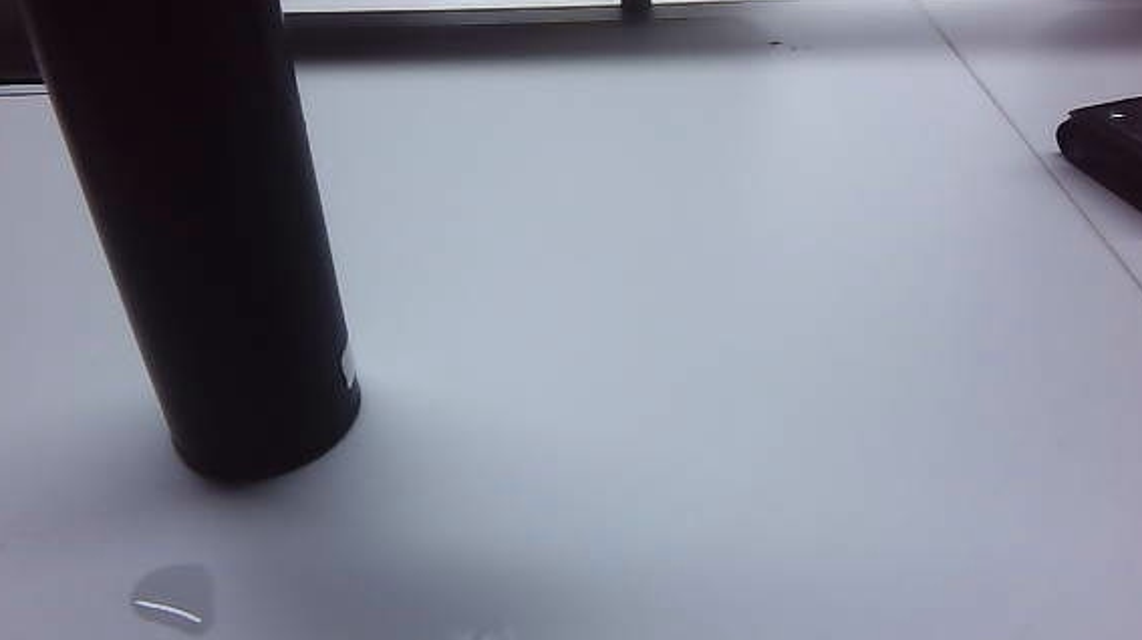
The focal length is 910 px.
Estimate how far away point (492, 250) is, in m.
0.418
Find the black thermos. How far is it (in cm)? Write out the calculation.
Location: (194, 182)
Edges: (72, 161), (293, 74)
Size in the image = sqrt((293 - 72)**2 + (161 - 74)**2) = 238 px
Real size ~ 6.3 cm
Depth = focal length * real size / size in the image = 910 * 6.3 / 238 = 24.1 cm
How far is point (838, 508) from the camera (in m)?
0.284
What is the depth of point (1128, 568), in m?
0.260
